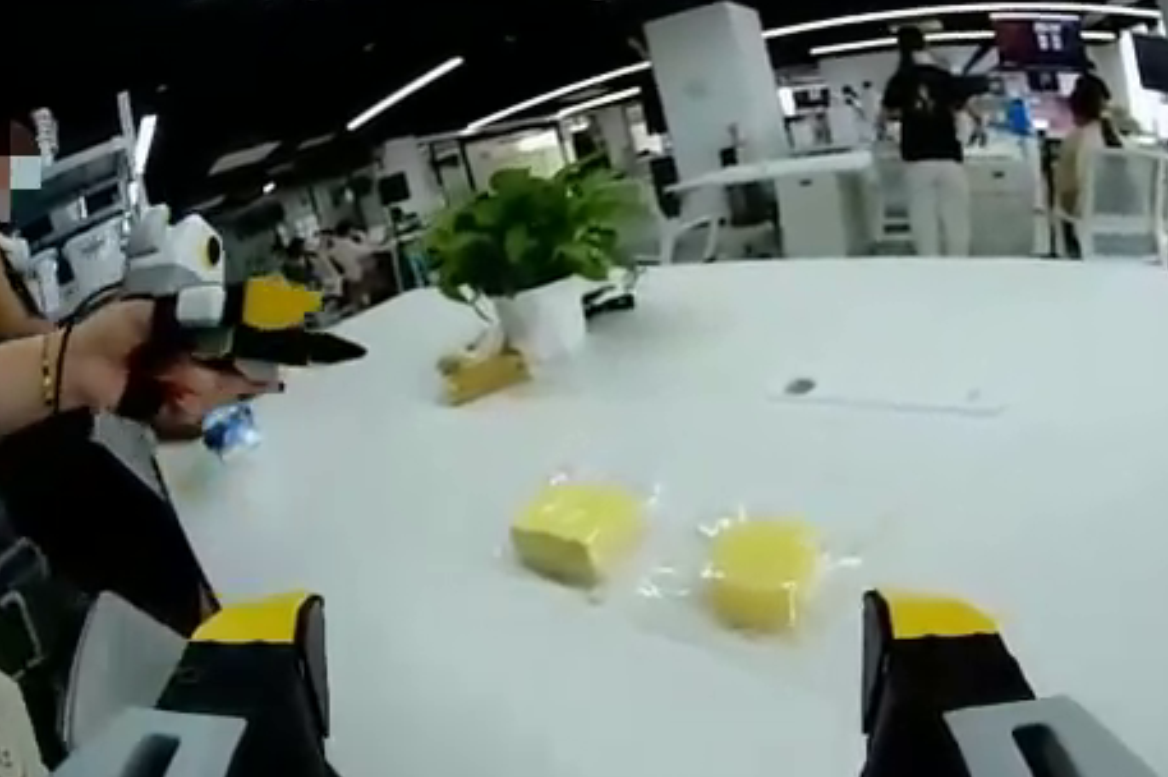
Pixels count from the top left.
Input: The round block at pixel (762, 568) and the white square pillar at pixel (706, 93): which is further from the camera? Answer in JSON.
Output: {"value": "white square pillar"}
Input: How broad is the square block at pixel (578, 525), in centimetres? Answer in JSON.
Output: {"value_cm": 10.4}
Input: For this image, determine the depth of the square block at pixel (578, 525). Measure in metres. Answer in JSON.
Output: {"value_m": 0.422}
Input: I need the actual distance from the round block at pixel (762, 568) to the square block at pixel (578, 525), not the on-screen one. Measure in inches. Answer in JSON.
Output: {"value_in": 6.1}
